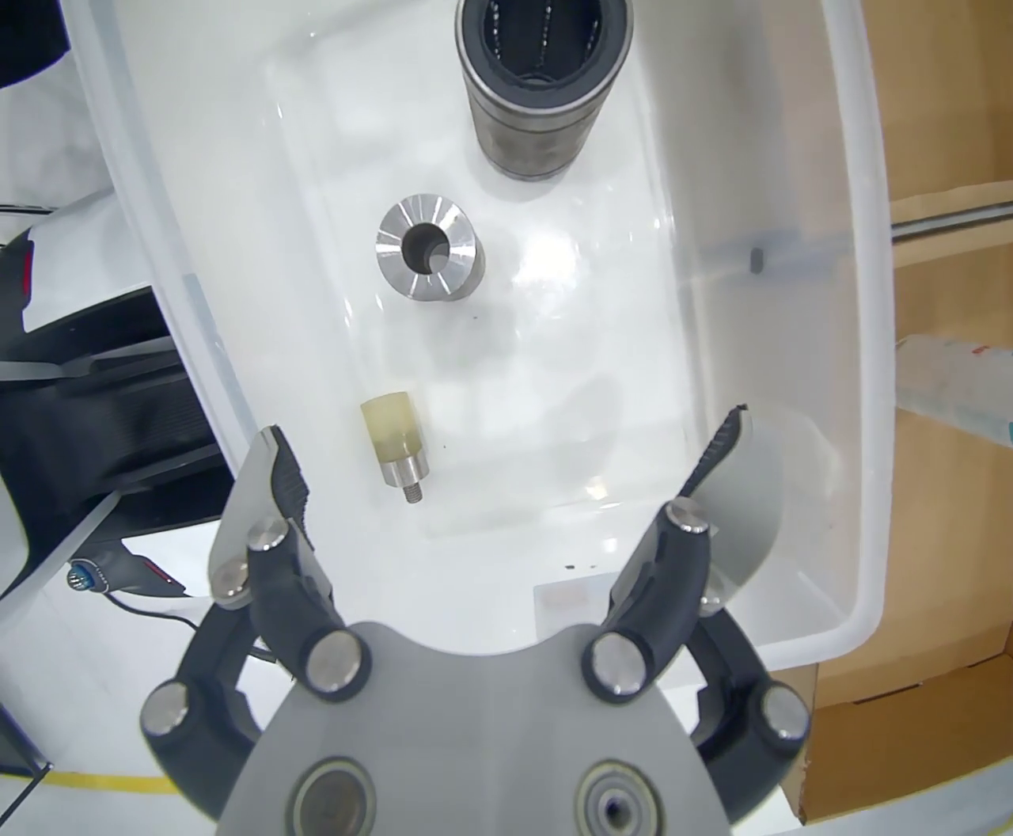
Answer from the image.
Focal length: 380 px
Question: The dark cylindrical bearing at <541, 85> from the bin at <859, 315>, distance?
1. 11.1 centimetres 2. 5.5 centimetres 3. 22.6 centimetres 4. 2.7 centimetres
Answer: 1

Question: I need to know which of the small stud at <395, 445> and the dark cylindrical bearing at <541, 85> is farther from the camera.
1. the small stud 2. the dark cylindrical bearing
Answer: 1

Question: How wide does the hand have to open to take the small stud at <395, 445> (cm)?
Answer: 2.6 centimetres.

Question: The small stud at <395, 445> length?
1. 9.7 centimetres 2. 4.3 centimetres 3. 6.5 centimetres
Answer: 3

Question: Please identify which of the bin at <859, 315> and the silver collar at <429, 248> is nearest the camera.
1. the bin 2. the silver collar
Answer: 1

